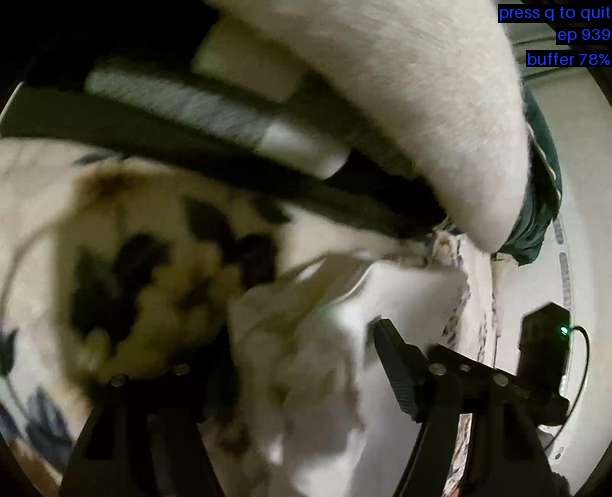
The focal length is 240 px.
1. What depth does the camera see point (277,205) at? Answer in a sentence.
In camera coordinates, point (277,205) has a depth of 14.4 cm.
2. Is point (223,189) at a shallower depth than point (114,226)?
Nope
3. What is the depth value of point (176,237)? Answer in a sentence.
Measured from the camera, point (176,237) is 10.4 cm away.
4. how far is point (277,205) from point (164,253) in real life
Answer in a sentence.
In the real scene, point (164,253) and point (277,205) are separated by 7.4 cm, point to point.
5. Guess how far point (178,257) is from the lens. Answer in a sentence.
Along the camera's viewing axis, point (178,257) is 10.4 cm out.
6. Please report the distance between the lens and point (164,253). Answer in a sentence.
Along the camera's viewing axis, point (164,253) is 9.9 cm out.
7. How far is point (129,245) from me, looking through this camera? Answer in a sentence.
The distance from the camera to point (129,245) is 8.7 cm.
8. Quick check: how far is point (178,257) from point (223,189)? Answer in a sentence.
Point (178,257) and point (223,189) sit about 4.4 cm from each other.
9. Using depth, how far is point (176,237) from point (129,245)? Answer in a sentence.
Taking depth into account, point (176,237) and point (129,245) are 2.5 cm apart.
